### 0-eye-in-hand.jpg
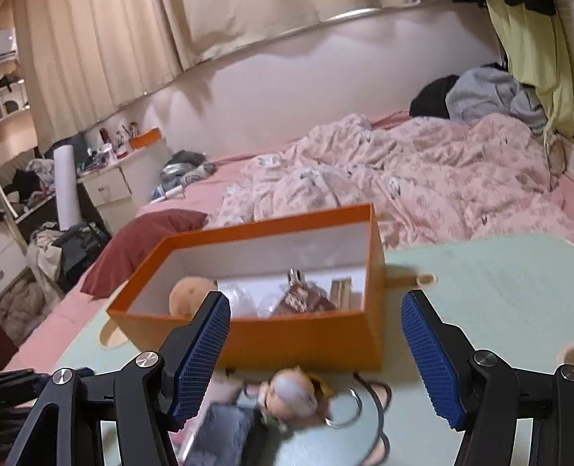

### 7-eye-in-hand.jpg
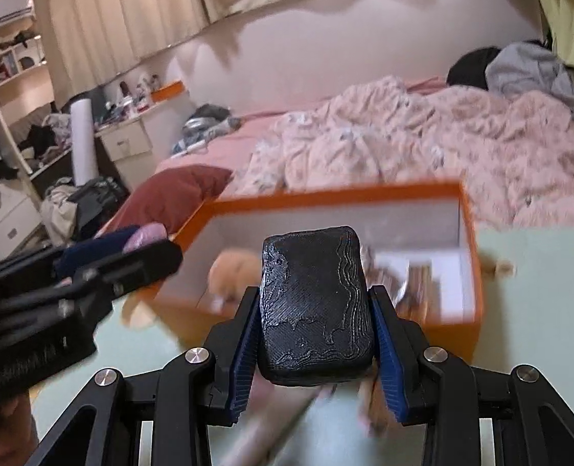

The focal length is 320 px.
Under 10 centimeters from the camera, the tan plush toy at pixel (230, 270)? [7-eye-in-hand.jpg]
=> no
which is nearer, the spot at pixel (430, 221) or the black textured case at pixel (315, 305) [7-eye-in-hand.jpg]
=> the black textured case at pixel (315, 305)
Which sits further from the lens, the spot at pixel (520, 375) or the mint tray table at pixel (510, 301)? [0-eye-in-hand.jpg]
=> The mint tray table at pixel (510, 301) is further.
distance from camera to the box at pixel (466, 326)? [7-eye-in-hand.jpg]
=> Estimated at 12.7 centimeters.
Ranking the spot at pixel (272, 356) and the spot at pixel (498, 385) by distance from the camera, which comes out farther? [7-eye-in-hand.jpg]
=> Probably the spot at pixel (272, 356).
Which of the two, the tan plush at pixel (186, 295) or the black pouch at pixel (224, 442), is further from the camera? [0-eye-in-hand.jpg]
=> It's the tan plush.
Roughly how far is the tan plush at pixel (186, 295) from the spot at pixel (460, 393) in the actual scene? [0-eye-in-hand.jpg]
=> That's roughly 28.6 centimeters.
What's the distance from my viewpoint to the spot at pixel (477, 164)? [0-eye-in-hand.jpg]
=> 74.4 centimeters from the camera.
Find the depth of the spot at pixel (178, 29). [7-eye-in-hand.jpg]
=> About 131.4 centimeters from the camera.
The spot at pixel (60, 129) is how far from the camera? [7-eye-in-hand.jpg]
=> Close to 172.9 centimeters.
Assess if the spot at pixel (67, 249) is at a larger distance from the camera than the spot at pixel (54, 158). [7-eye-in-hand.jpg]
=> no
